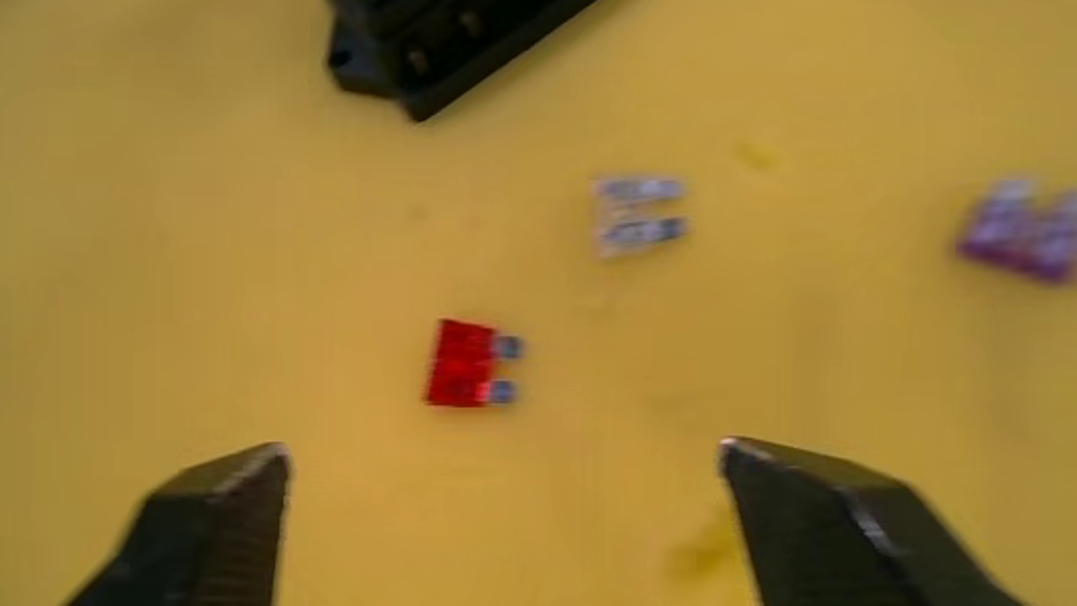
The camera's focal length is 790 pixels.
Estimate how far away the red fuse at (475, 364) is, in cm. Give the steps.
Physical span ≈ 1.7 cm
Opposite edges: (469, 406), (482, 326)
Apparent span = √((482 − 469)² + (406 − 326)²) = 81 px
Depth = focal length × physical span / apparent span = 790 × 1.7 / 81 = 16.6 cm
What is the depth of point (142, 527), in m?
0.073
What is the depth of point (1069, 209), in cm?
14.3
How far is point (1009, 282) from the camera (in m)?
0.143
